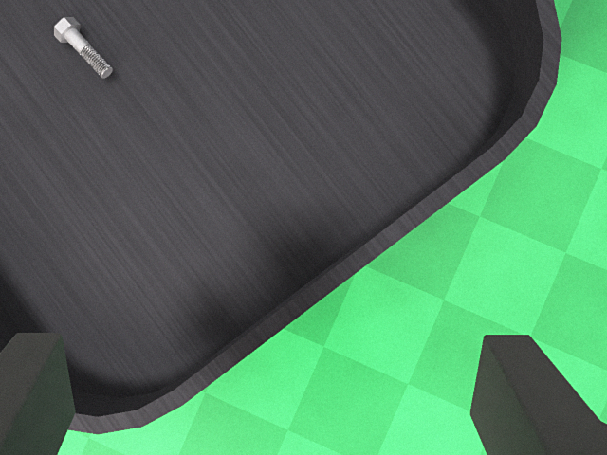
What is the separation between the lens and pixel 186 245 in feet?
0.66

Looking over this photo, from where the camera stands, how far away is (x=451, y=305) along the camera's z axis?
204 mm

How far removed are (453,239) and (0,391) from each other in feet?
0.51

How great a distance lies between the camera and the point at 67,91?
20.3 centimetres

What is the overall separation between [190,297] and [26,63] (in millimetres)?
99

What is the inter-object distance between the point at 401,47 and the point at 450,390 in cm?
11.5

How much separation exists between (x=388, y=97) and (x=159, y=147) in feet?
0.26

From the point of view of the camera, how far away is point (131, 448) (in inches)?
7.94

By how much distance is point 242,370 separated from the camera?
203mm

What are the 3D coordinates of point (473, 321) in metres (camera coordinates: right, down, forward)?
(0.056, 0.031, 0.204)

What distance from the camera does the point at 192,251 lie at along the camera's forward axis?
0.661 feet

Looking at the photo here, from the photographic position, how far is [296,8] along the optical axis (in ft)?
0.67

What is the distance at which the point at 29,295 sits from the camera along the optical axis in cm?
20.1

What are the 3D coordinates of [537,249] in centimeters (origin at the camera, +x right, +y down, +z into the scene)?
(7.7, 0.7, 20.5)
